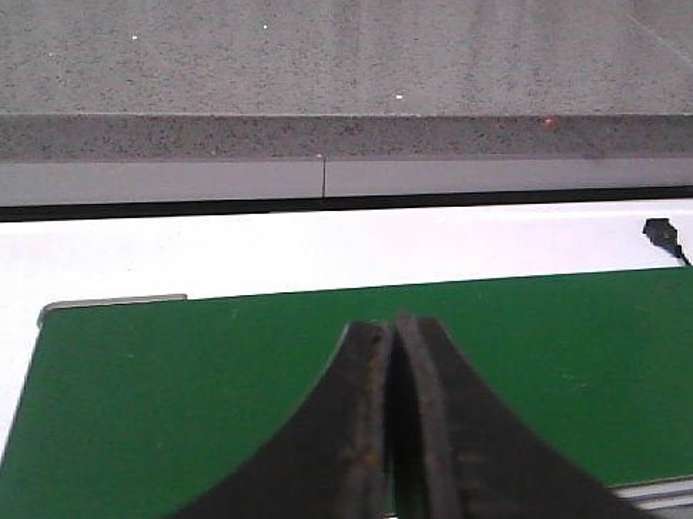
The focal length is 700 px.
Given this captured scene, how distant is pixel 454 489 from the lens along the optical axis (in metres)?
0.066

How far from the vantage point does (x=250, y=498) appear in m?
0.065

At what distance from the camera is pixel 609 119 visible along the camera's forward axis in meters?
0.586

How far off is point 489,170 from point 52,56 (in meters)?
0.392

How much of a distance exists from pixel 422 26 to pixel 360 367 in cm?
69.1

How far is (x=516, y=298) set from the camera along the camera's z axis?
1.424 feet

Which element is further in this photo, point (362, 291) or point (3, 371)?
point (3, 371)

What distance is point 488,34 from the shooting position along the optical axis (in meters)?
0.718

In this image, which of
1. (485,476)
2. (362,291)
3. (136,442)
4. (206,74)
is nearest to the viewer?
(485,476)

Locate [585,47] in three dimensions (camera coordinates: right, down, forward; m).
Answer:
(0.247, -0.219, 0.704)

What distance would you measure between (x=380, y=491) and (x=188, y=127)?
1.695 ft

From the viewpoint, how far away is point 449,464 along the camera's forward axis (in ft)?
0.232

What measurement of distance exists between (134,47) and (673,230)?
0.506 metres

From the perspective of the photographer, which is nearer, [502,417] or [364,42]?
[502,417]

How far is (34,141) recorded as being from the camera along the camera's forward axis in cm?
54.7

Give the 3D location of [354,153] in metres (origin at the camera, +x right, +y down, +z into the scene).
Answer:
(0.006, -0.089, 0.585)

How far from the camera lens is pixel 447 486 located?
6.7 centimetres

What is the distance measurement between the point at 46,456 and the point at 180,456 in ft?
0.194

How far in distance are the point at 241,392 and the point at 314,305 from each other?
0.075 m

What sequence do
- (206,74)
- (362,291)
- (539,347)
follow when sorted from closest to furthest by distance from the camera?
(539,347) → (362,291) → (206,74)

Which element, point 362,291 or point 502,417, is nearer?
point 502,417

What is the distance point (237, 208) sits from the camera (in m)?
0.617

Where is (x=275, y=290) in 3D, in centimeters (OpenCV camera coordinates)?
(-5.3, 2.3, 53.6)
